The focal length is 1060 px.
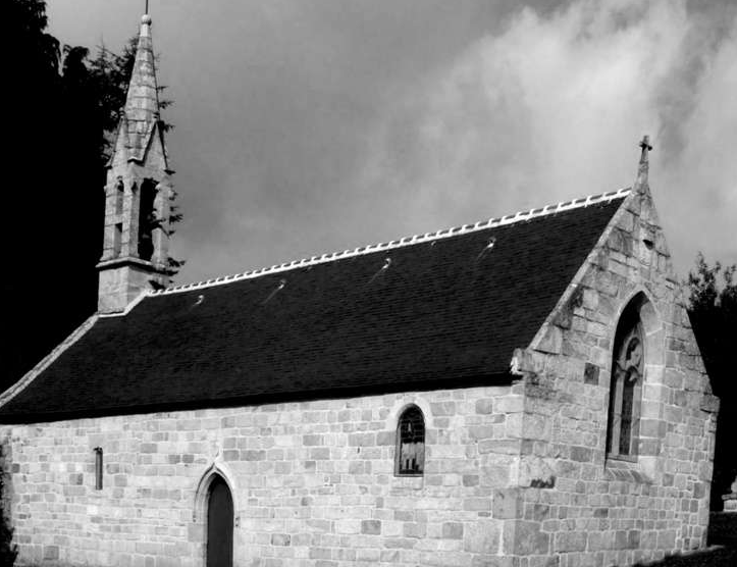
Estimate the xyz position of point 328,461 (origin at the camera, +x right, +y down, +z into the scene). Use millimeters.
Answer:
(-687, 3076, 18270)

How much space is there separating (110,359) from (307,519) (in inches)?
354

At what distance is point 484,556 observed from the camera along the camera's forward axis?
1565 centimetres

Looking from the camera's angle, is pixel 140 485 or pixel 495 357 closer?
pixel 495 357

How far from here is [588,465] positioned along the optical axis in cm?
1707

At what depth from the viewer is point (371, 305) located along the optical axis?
20688 millimetres

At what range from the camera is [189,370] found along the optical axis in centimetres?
2229

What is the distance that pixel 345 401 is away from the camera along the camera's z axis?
1816cm

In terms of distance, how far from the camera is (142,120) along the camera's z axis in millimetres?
30049

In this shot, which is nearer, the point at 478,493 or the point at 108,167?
the point at 478,493

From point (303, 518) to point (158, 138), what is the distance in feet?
49.6

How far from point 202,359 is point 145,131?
32.6 ft

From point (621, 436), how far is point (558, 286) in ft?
10.5

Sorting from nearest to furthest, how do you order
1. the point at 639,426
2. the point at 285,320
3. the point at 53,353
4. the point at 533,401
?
the point at 533,401 → the point at 639,426 → the point at 285,320 → the point at 53,353

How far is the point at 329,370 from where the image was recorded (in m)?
18.8

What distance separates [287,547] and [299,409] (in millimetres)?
2425

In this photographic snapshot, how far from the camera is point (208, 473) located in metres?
20.5

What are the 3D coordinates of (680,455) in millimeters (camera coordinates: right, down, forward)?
(5725, 3153, 19324)

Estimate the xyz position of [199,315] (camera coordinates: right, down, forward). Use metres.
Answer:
(-4.04, 0.77, 25.30)

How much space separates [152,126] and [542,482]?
18.1 metres

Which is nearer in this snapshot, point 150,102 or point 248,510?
point 248,510

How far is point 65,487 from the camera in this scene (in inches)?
936

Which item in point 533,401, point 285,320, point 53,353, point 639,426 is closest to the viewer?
point 533,401
